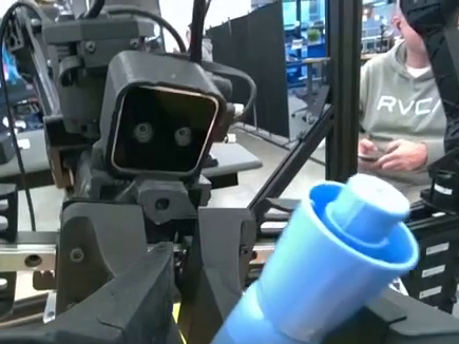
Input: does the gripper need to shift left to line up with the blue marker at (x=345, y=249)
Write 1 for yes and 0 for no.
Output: 0
